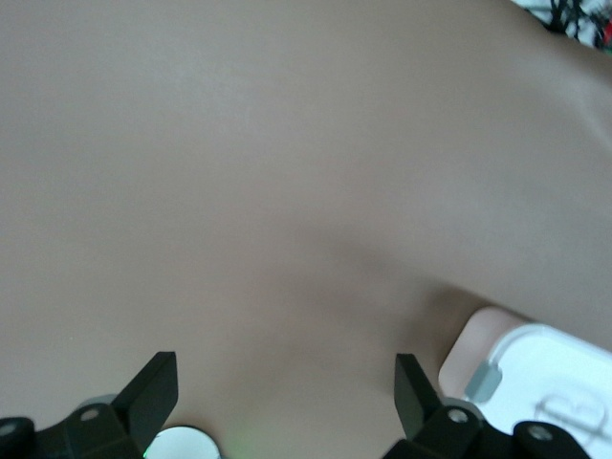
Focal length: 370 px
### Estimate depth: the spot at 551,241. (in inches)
The depth is 26.6 in.

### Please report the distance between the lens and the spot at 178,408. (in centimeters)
The spot at 178,408 sits about 71.2 cm away.

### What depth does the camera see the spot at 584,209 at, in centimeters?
The depth is 66.7 cm.

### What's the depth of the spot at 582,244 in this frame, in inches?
Maybe 26.8 in.

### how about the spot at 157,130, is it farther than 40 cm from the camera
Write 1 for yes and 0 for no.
1

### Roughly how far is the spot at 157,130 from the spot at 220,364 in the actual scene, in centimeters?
roughly 43.6 cm

